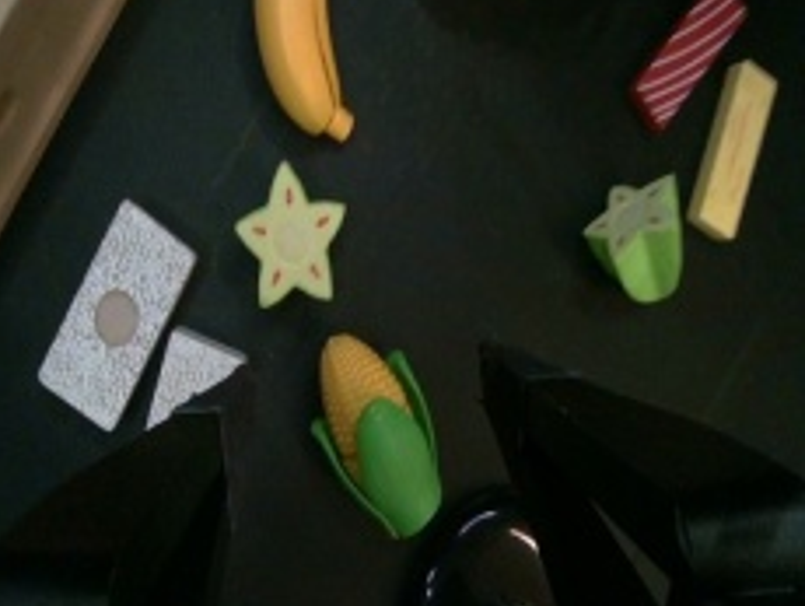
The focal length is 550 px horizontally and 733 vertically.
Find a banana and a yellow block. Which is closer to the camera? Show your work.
Banana: pixel (302, 5), depth ≈ 24.2 cm
Yellow block: pixel (733, 148), depth ≈ 31.2 cm
Compare the depths: 24.2 < 31.2
Closer: banana
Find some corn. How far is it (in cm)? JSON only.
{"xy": [376, 436], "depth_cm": 24.4}
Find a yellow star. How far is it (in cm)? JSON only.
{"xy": [285, 232], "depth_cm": 24.3}
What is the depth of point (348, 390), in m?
0.25
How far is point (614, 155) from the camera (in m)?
0.31
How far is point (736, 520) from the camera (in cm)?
7.2
